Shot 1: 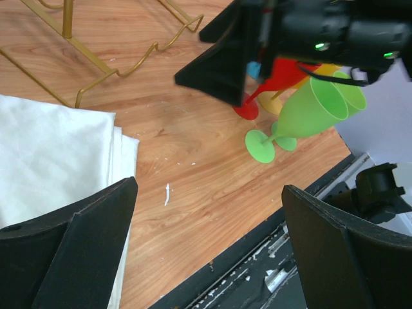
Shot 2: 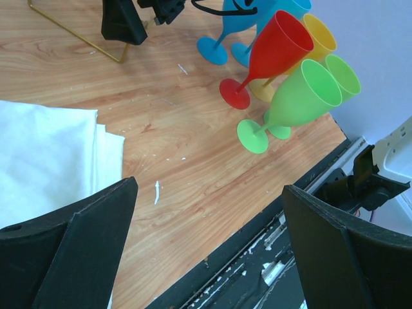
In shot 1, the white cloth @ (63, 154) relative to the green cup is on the left.
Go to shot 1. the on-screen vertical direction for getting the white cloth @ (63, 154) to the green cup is up
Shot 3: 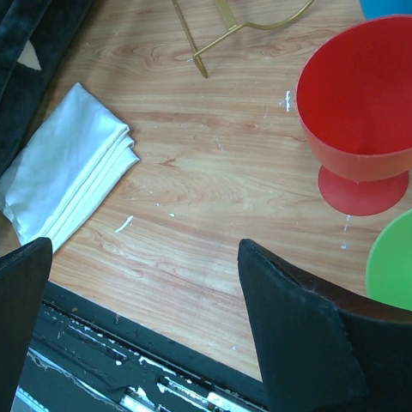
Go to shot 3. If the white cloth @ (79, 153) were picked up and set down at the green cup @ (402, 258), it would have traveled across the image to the right.
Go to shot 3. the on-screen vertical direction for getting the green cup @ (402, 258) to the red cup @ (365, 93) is up
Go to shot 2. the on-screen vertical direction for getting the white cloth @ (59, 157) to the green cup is up
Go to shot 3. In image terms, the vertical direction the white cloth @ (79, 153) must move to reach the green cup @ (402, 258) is down.
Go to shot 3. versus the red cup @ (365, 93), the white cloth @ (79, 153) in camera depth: farther
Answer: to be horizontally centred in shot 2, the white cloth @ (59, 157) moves right.
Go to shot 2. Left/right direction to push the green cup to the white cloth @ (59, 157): left.
